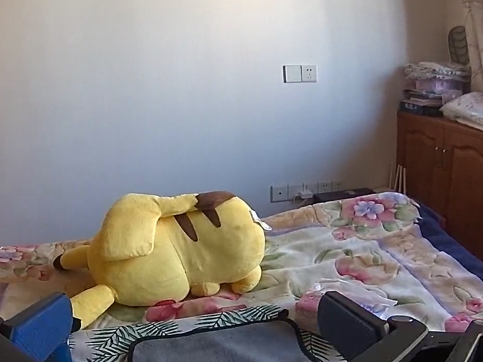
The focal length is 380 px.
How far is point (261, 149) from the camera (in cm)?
175.5
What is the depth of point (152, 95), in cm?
160.7
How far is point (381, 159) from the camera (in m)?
1.844
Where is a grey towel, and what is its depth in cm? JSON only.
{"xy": [219, 361], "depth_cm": 55.8}
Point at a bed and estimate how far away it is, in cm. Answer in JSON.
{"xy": [425, 261], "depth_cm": 80.9}
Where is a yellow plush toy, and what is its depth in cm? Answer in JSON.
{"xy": [173, 251], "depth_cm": 75.9}
